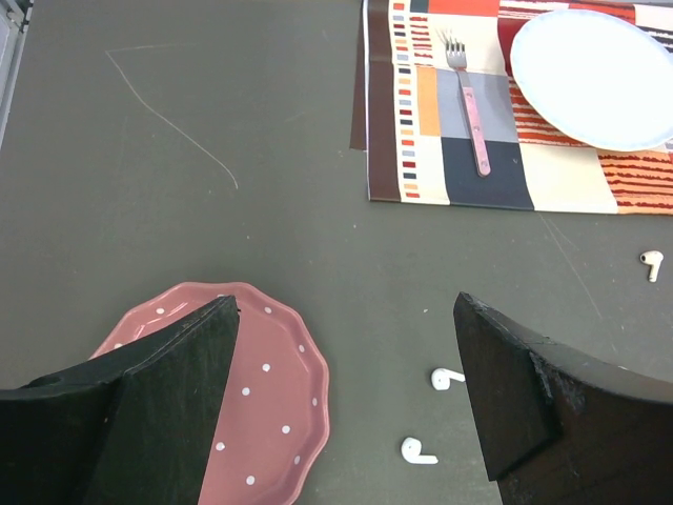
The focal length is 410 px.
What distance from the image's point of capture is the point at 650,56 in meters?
0.487

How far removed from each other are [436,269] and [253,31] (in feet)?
1.195

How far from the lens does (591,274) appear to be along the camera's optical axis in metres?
0.413

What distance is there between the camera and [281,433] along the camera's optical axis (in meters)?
0.324

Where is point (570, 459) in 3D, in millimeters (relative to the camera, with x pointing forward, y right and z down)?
(73, 41, 37)

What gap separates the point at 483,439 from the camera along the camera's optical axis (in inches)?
4.67

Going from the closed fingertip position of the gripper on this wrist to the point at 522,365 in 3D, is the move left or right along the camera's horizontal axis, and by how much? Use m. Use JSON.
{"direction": "right", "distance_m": 0.040}

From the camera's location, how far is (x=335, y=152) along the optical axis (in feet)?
1.448

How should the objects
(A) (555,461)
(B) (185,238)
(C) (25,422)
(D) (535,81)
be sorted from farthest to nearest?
(D) (535,81), (B) (185,238), (A) (555,461), (C) (25,422)

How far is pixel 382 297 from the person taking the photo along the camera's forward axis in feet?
1.265

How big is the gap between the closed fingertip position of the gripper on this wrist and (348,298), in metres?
0.234

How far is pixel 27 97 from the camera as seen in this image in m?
0.435

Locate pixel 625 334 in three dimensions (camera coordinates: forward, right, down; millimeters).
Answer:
(392, 274, 78)

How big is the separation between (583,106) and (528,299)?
247 mm

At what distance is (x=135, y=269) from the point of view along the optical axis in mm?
375

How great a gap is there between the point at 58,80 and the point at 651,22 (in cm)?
73.9

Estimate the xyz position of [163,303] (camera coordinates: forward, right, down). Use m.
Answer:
(0.346, -0.151, 0.042)

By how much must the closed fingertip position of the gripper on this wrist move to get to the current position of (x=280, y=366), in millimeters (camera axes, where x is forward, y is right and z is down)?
(194, -52, 75)

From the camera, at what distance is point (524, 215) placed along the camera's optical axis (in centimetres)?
43.2

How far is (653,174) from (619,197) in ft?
0.217

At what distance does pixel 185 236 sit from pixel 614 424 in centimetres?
38.3

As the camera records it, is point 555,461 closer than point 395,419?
Yes

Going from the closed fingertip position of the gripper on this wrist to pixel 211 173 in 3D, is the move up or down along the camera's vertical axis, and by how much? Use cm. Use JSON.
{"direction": "up", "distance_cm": 10.1}

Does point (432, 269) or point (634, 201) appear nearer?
point (432, 269)

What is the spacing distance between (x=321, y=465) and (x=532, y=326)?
0.753 ft

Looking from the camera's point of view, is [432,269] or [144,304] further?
[432,269]

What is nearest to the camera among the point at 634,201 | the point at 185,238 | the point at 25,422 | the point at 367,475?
the point at 25,422
